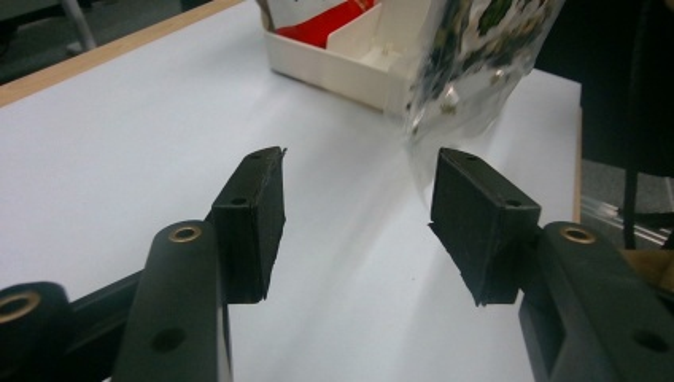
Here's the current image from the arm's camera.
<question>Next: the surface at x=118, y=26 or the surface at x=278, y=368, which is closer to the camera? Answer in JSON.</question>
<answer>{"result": "surface at x=278, y=368"}</answer>
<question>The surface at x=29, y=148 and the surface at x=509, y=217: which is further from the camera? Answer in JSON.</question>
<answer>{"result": "surface at x=29, y=148"}</answer>
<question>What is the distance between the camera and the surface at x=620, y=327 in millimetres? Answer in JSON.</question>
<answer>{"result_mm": 51}</answer>
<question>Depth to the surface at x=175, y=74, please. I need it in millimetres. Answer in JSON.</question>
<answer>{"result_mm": 389}</answer>
